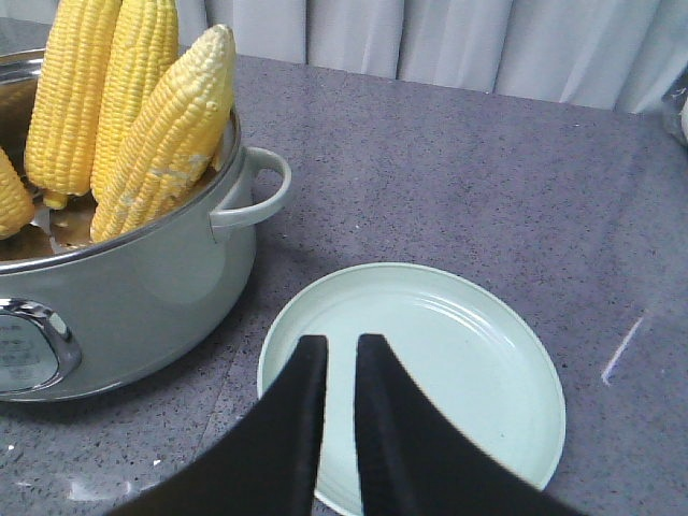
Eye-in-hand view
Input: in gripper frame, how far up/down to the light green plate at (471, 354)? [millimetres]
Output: Down 146 millimetres.
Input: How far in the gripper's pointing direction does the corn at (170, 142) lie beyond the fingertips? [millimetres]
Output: 190 millimetres.
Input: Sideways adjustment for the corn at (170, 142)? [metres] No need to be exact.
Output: Left 0.09 metres.
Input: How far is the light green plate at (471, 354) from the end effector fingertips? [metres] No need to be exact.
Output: 0.29 metres.
